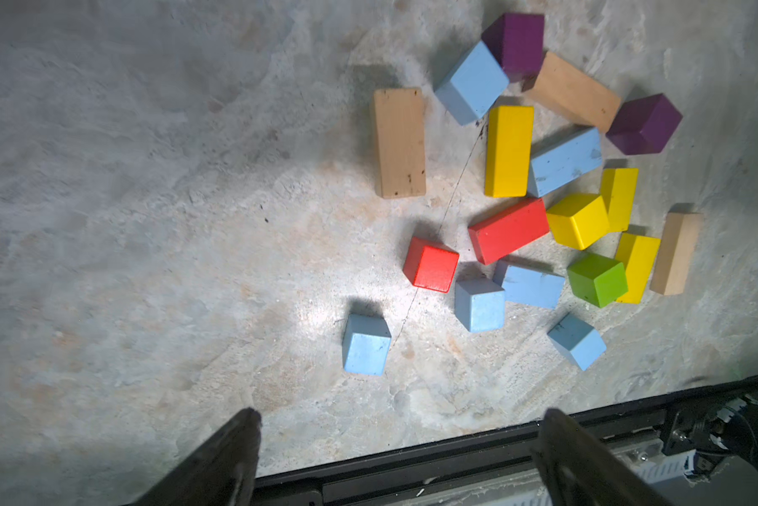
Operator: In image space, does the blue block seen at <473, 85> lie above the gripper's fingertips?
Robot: Yes.
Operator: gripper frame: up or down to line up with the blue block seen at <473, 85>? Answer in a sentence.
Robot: For pointing at the blue block seen at <473, 85>, the required vertical shift in the gripper's frame is up.
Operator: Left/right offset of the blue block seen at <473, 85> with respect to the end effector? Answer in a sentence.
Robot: The horizontal offset in the image from the tool tip to the blue block seen at <473, 85> is 1.8 in to the right.
